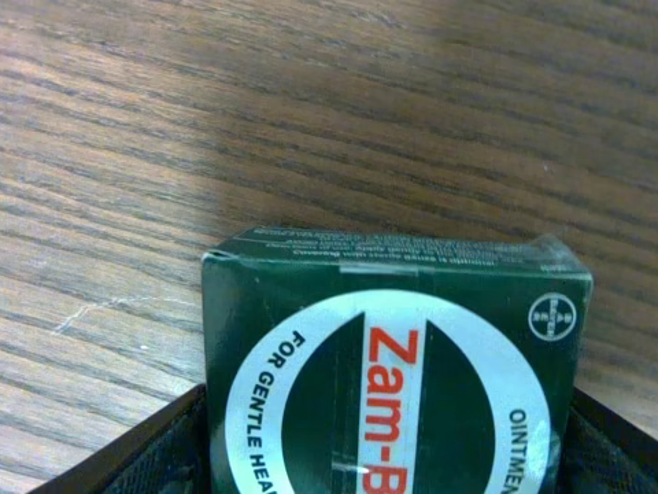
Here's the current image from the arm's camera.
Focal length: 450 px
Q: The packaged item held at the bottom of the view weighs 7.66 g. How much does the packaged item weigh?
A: It weighs 7.66 g.
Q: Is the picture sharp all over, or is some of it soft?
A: The picture is a little soft, though the large lettering is still readable.
Q: Is point (262,146) nearer to the point the photo was taken from than point (474,384)? (yes/no)
A: No
Q: i need the depth for point (396,398)
Round it.
A: 7 cm
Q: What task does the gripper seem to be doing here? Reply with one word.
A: Grasping
Q: Which one is closer up, the green Zam-Buk ointment box located at (396,342) or the spot located at (136,137)?
A: The green Zam-Buk ointment box
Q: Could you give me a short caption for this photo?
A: Green ointment box on wood
